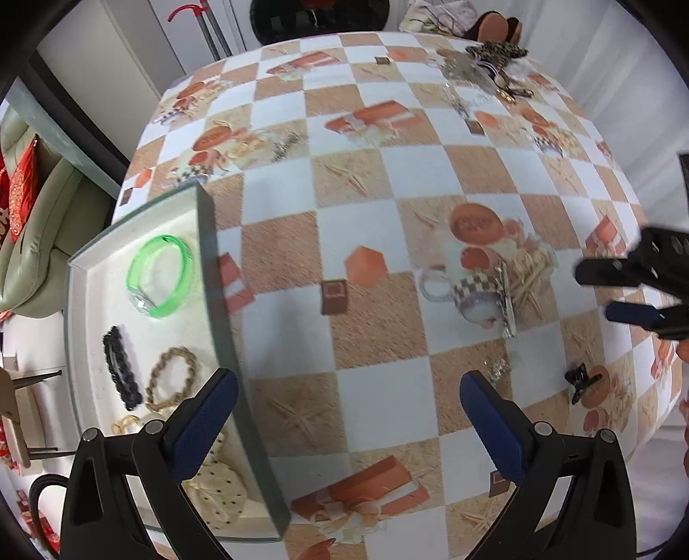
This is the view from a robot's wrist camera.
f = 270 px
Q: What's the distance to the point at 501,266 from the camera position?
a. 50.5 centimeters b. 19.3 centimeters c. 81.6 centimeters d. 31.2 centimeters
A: b.
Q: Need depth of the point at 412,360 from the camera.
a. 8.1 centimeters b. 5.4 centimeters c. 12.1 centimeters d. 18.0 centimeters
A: d.
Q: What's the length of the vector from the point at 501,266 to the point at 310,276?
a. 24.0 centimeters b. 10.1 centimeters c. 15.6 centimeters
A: c.
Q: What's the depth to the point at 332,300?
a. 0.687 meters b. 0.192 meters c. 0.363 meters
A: b.
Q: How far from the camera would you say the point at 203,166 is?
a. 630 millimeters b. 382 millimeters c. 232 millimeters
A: c.
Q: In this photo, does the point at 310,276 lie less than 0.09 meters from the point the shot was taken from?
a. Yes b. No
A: b.
